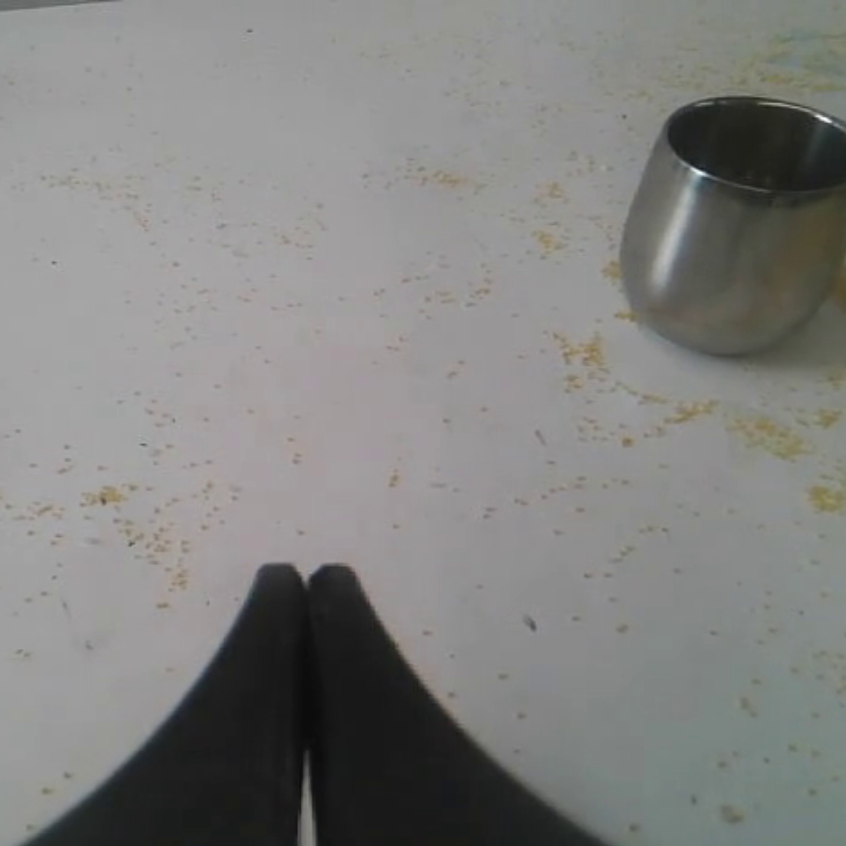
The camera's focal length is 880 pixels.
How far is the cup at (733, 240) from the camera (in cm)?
31.2
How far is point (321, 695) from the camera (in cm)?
8.5
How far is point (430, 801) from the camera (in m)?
0.067
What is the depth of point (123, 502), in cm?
30.4
